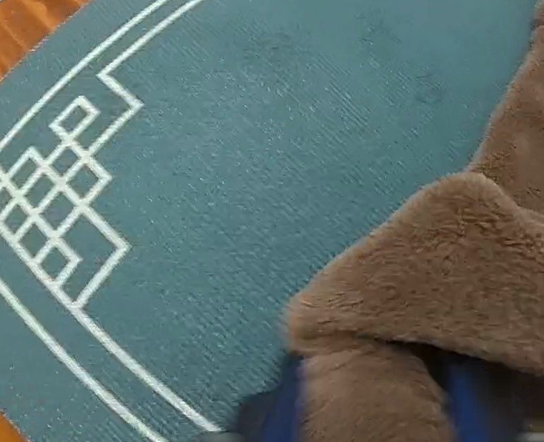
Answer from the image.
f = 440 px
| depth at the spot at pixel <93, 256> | 14.1 cm. |
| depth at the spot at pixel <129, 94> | 16.0 cm. |
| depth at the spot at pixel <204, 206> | 14.9 cm. |
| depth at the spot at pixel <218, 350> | 13.6 cm. |
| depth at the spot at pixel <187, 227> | 14.6 cm. |
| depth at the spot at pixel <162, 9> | 17.3 cm. |
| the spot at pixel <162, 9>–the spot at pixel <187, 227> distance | 9.9 cm. |
